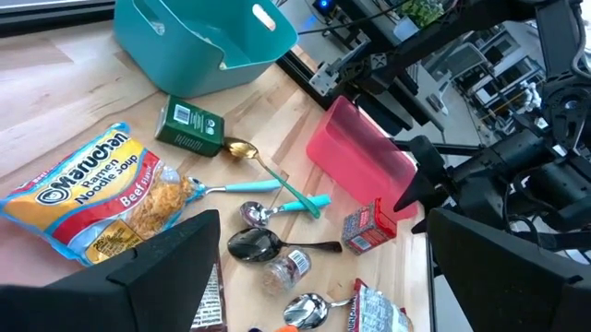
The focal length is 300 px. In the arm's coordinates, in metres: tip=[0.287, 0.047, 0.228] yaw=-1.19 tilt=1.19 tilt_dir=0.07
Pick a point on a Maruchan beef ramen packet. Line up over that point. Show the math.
Maruchan beef ramen packet: at (88, 188)
Where the gripper would land: below the picture
Offset right in the picture ≈ -0.088 m
Offset up in the picture ≈ 0.102 m
Picture right, in the arm's axes = (cos(yaw), sin(yaw)) = (cos(-1.19), sin(-1.19)) = (0.372, -0.928)
Picture up, in the arm's axes = (-sin(yaw), cos(yaw)) = (0.928, 0.372)
Move = offset right · picture right + offset up · picture up = -0.088 · (0.372, -0.928) + 0.102 · (0.928, 0.372) = (0.062, 0.120) m
Target = tip + move = (0.287, 0.047) + (0.062, 0.120) = (0.349, 0.167) m
Length of the move = √(0.062² + 0.120²) = 0.135 m
Lined up before moving (within 0.02 m)? 0.135 ≥ 0.02, so no
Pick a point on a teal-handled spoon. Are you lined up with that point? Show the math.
Teal-handled spoon: at (276, 207)
Where the gripper would land: below the picture
Offset right in the picture ≈ 0.130 m
Offset up in the picture ≈ 0.193 m
Picture right, in the arm's axes = (cos(yaw), sin(yaw)) = (cos(-1.19), sin(-1.19)) = (0.372, -0.928)
Picture up, in the arm's axes = (-sin(yaw), cos(yaw)) = (0.928, 0.372)
Move = offset right · picture right + offset up · picture up = 0.130 · (0.372, -0.928) + 0.193 · (0.928, 0.372) = (0.227, -0.049) m
Target = tip + move = (0.287, 0.047) + (0.227, -0.049) = (0.514, -0.002) m
Length of the move = √(0.227² + (-0.049)²) = 0.232 m
Lined up (within 0.02 m)? 0.232 ≥ 0.02, so no
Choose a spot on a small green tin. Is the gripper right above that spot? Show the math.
Small green tin: at (188, 128)
Where the gripper would land: below the picture
Offset right in the picture ≈ -0.026 m
Offset up in the picture ≈ 0.233 m
Picture right, in the arm's axes = (cos(yaw), sin(yaw)) = (cos(-1.19), sin(-1.19)) = (0.372, -0.928)
Picture up, in the arm's axes = (-sin(yaw), cos(yaw)) = (0.928, 0.372)
Move = offset right · picture right + offset up · picture up = -0.026 · (0.372, -0.928) + 0.233 · (0.928, 0.372) = (0.207, 0.111) m
Target = tip + move = (0.287, 0.047) + (0.207, 0.111) = (0.494, 0.158) m
Length of the move = √(0.207² + 0.111²) = 0.235 m
Lined up (within 0.02 m)? 0.235 ≥ 0.02, so no
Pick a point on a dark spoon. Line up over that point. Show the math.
Dark spoon: at (263, 244)
Where the gripper would land: below the picture
Offset right in the picture ≈ 0.110 m
Offset up in the picture ≈ 0.123 m
Picture right, in the arm's axes = (cos(yaw), sin(yaw)) = (cos(-1.19), sin(-1.19)) = (0.372, -0.928)
Picture up, in the arm's axes = (-sin(yaw), cos(yaw)) = (0.928, 0.372)
Move = offset right · picture right + offset up · picture up = 0.110 · (0.372, -0.928) + 0.123 · (0.928, 0.372) = (0.155, -0.056) m
Target = tip + move = (0.287, 0.047) + (0.155, -0.056) = (0.442, -0.009) m
Length of the move = √(0.155² + (-0.056)²) = 0.165 m
Lined up before moving (within 0.02 m)? 0.165 ≥ 0.02, so no
